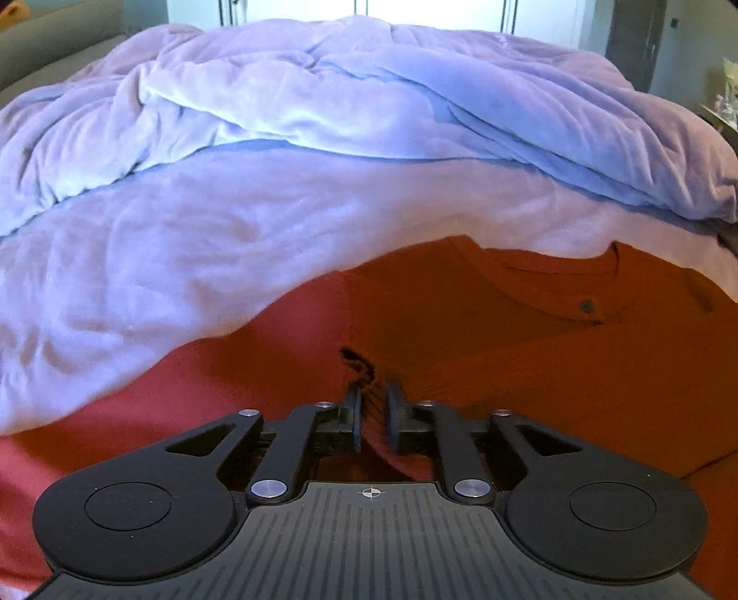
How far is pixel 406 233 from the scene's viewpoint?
30.6cm

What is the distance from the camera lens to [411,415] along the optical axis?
10.5cm

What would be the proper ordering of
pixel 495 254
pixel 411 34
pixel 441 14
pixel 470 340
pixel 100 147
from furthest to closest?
pixel 441 14, pixel 411 34, pixel 100 147, pixel 495 254, pixel 470 340

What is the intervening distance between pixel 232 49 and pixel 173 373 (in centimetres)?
71.4

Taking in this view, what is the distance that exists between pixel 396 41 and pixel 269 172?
49.1 centimetres

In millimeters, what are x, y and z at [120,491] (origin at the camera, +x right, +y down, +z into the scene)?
(-51, 38, 49)

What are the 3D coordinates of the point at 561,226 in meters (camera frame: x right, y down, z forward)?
(0.206, -0.085, 0.322)

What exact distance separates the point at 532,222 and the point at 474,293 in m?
0.147

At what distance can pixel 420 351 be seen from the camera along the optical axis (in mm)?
201

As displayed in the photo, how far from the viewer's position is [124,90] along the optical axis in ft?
1.170

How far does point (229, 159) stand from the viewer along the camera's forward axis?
42.2cm

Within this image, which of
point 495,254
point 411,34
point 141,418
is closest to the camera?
point 141,418

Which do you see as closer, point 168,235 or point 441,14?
point 168,235

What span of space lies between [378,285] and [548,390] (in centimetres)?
13.3

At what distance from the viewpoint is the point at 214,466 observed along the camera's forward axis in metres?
0.064

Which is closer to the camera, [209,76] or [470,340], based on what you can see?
[470,340]

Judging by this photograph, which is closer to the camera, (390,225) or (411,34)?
(390,225)

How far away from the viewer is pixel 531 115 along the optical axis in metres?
0.353

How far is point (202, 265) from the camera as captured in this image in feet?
0.876

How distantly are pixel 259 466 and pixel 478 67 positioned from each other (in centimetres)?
48.4

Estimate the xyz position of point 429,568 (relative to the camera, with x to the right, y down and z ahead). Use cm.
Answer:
(0.9, 4.0, 4.1)

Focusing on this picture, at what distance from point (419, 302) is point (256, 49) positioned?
26.08 inches

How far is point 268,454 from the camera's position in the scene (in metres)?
0.072
